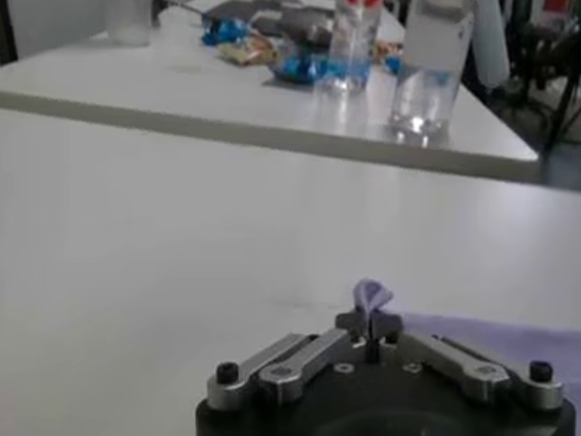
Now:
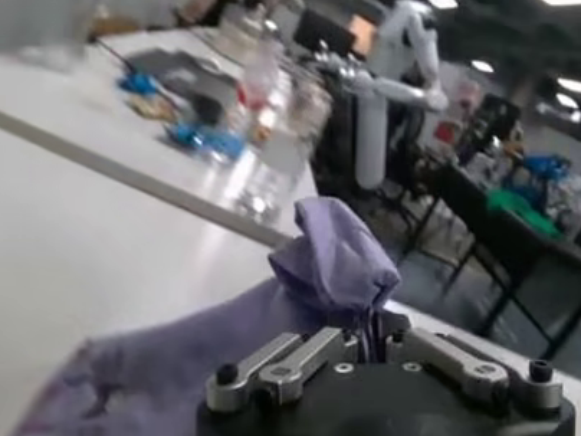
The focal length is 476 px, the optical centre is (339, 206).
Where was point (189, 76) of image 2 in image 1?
[274, 14]
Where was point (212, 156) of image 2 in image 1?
[335, 85]
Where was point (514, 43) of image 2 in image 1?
out of view
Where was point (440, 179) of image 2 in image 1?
[573, 52]
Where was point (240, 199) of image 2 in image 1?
[393, 124]
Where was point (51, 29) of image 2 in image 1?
out of view
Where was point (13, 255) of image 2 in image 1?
[128, 288]
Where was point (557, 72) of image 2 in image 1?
out of view
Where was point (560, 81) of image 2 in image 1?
out of view
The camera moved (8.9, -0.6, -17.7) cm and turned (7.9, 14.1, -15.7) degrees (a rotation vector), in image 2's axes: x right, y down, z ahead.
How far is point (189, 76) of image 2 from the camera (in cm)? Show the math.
In image 1: (274, 14)
Lens distortion: small
Without the rotation = (274, 14) rotated by (-7.9, -14.1, 15.7) degrees = (203, 52)
Parallax in y = 52 - 76 = -24 px
Pixels from centre = 52 - 206 = -154 px
Depth = (focal length · move down - pixels from centre · move ahead) / parallax = (476 · (-0.6) - (-154) · (-17.7)) / (-24) = (-285.6 - 2725.8) / (-24) = -3011.4 / (-24) = 125.5 cm
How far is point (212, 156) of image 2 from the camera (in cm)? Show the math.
In image 1: (335, 85)
Lens distortion: small
Without the rotation = (335, 85) rotated by (-7.9, -14.1, 15.7) degrees = (243, 138)
Parallax in x = 243 - 212 = 31 px
Pixels from centre = 243 - 339 = -96 px
Depth = (focal length · move right - pixels from centre · move ahead) / parallax = (476 · 8.9 - (-96) · (-17.7)) / 31 = (4236.4 - 1699.2) / 31 = 2537.2 / 31 = 81.8 cm
